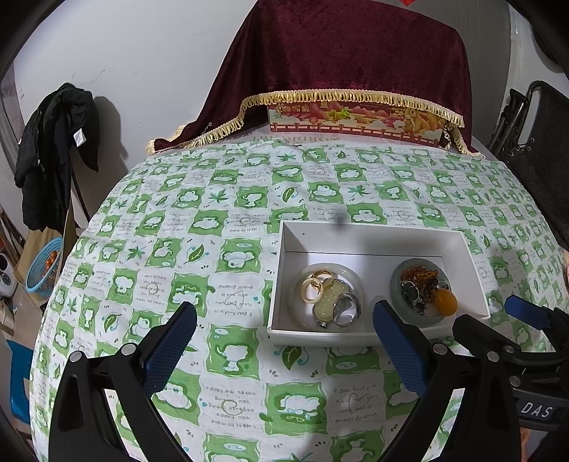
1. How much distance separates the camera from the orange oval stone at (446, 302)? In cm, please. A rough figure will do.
roughly 15 cm
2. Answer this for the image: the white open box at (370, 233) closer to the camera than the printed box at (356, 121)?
yes
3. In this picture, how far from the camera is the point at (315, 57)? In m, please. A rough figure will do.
roughly 0.29 m
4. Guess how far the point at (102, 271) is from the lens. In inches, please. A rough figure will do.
roughly 8 in
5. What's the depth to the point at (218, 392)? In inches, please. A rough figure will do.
roughly 5 in
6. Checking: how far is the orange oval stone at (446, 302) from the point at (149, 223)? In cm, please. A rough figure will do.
roughly 36 cm
